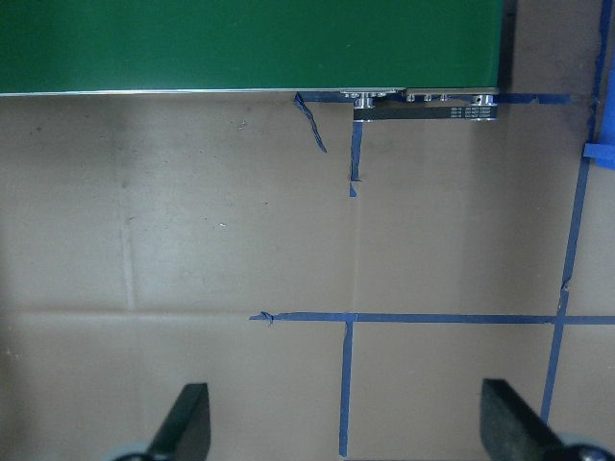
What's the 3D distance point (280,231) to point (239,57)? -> about 0.185 meters
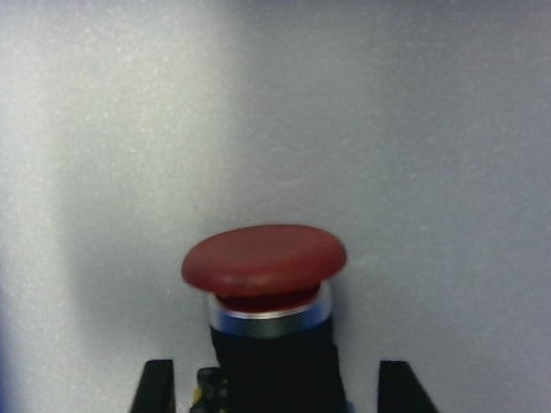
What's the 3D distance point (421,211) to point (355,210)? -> about 0.017 meters
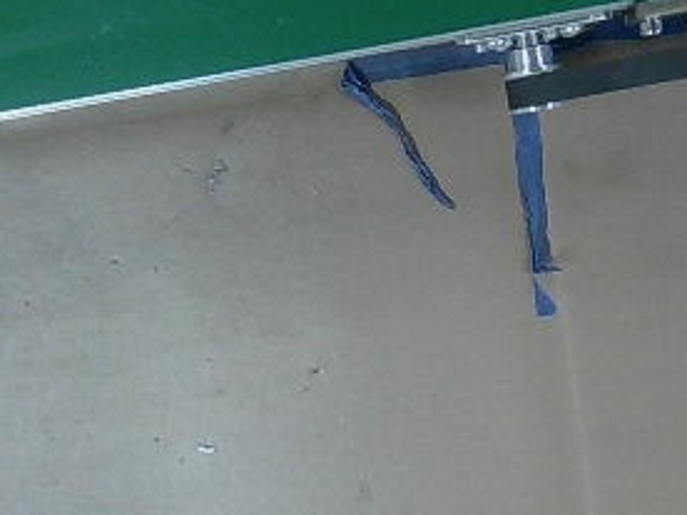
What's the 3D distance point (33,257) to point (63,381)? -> about 0.049 meters
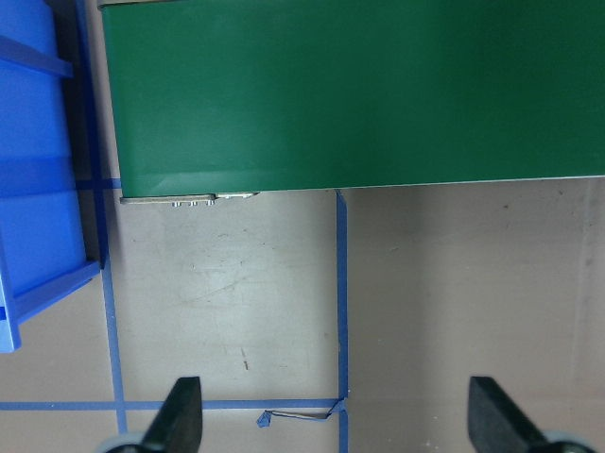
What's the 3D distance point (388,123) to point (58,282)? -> about 0.310 meters
